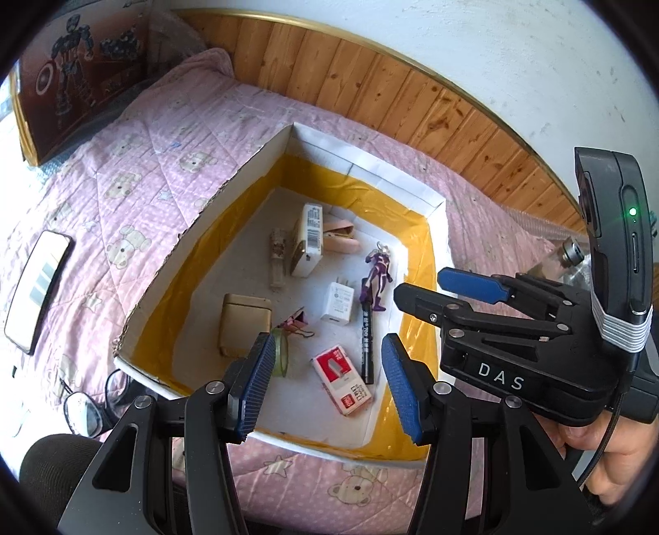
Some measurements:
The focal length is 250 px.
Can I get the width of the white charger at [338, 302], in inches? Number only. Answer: 1.2
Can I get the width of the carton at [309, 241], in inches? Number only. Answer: 1.3
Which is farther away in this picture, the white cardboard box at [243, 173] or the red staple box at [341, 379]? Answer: red staple box
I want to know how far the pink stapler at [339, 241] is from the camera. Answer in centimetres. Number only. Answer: 32.6
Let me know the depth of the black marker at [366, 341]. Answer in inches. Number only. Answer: 11.0
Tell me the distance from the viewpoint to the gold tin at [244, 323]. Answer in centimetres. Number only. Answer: 21.2
